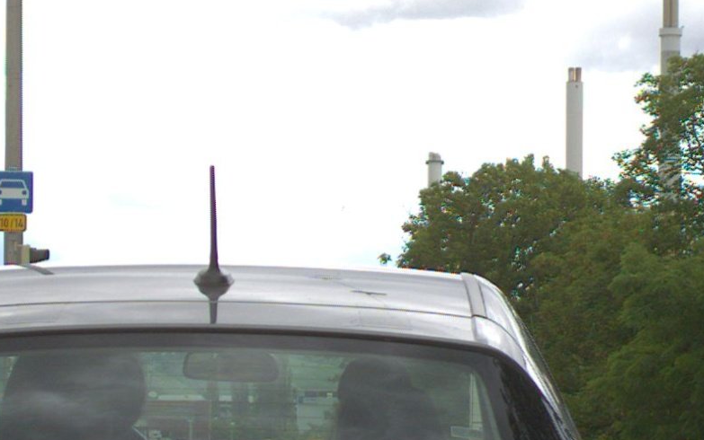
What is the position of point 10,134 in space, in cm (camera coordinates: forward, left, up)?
(4351, 481, 120)

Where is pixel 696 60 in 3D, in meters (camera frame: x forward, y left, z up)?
(76.54, -8.55, 3.93)

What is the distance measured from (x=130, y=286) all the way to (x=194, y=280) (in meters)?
0.49

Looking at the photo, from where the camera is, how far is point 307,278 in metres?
6.03

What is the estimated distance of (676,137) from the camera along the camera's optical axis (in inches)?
2928

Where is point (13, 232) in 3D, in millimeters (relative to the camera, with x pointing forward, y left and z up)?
(43031, 4734, -164)

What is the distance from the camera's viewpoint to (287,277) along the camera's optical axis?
5.92 metres

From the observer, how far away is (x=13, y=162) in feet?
142

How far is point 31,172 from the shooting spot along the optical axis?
143ft

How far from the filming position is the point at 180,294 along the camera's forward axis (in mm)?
5498

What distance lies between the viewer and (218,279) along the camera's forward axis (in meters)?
6.09

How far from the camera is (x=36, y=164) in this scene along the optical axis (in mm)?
46329

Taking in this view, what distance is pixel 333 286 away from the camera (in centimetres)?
574
